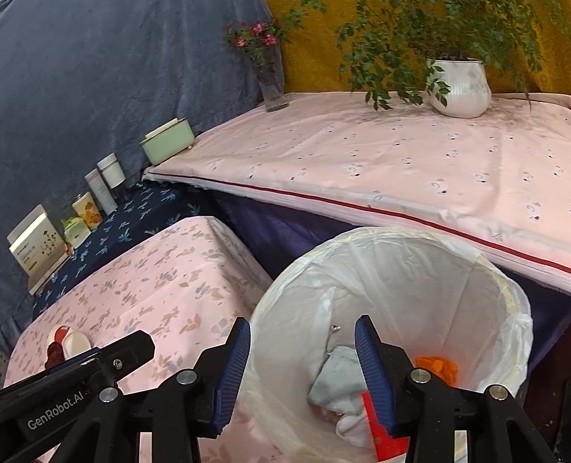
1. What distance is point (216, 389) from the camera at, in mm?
Approximately 69 mm
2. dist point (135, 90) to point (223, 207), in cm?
Approximately 61.9 cm
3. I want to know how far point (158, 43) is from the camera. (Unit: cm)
Approximately 82.8 cm
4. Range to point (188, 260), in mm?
Approximately 394 mm
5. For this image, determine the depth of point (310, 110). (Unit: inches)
Approximately 32.9 in
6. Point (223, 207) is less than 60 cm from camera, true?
Nope
